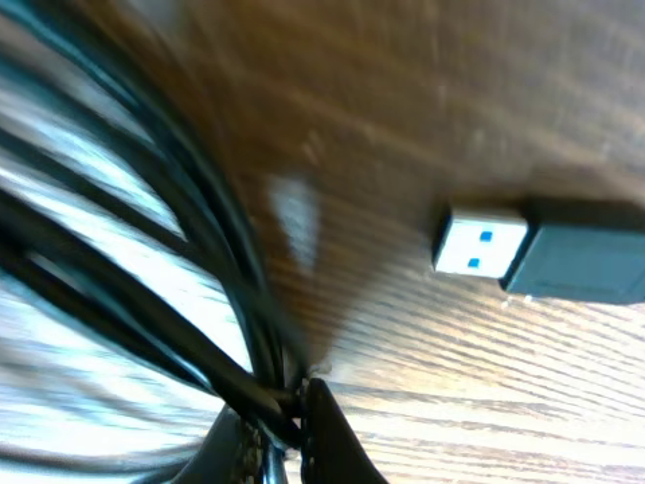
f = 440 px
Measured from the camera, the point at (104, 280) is 8 centimetres away.
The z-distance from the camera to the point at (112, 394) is 11 centimetres.
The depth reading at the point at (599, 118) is 7 centimetres.
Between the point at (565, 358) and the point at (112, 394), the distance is 11 centimetres.
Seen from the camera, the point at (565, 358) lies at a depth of 10 centimetres.
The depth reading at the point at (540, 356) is 10 centimetres.
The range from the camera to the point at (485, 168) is 7 centimetres.
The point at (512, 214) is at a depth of 7 centimetres.
